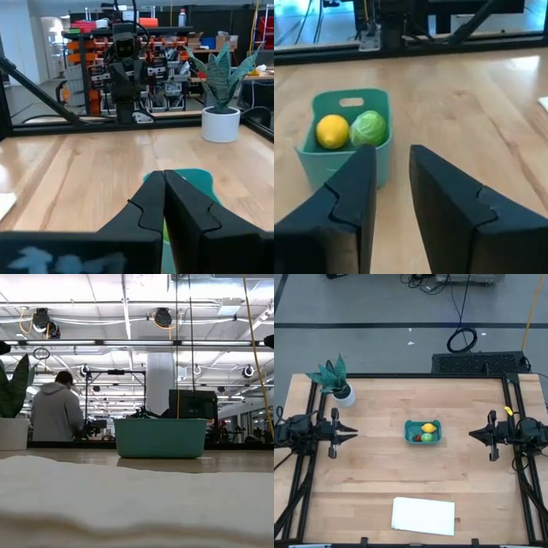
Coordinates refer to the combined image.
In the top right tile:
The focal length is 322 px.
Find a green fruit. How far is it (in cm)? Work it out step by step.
Position in the image: (368, 127)
Edges: (349, 129), (386, 128)
Size in the image = sqrt((386 - 349)^2 + (129 - 128)^2) = 37 px
Real size: about 4.6 cm
Depth = focal length * real size / size in the image = 322 * 4.6 / 37 = 40.0 cm
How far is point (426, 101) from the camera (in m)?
0.530
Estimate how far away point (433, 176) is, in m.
0.081
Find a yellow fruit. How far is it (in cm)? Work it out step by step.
Position in the image: (333, 131)
Edges: (316, 132), (348, 132)
Size in the image = 348 - 316 = 32 px
Real size: about 4.0 cm
Depth = focal length * real size / size in the image = 322 * 4.0 / 32 = 40.2 cm
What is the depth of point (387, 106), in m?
0.422
